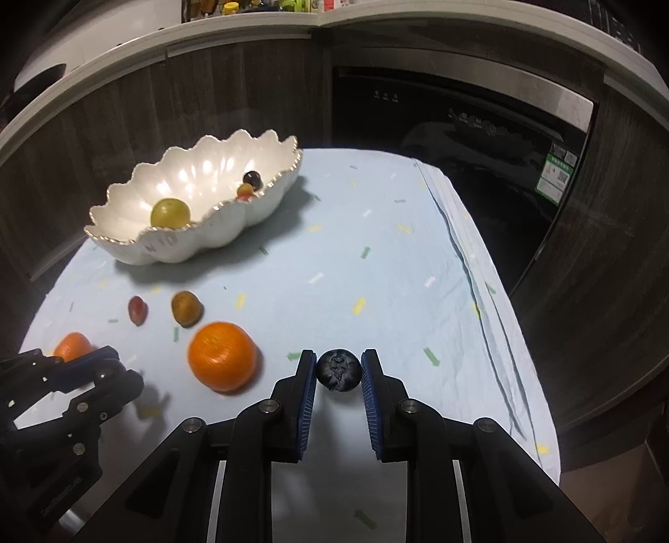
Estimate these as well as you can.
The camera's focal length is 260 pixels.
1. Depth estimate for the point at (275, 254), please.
237 mm
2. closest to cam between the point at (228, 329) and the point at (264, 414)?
The point at (264, 414)
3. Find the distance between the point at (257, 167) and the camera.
331 mm
